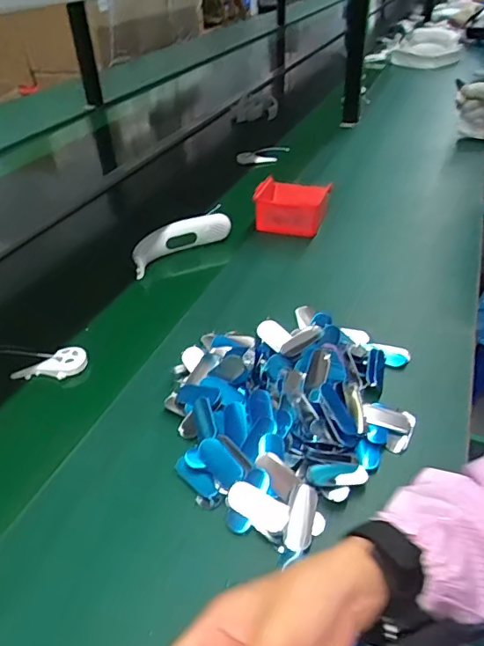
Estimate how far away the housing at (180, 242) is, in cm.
86.4
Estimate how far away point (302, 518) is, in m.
0.44
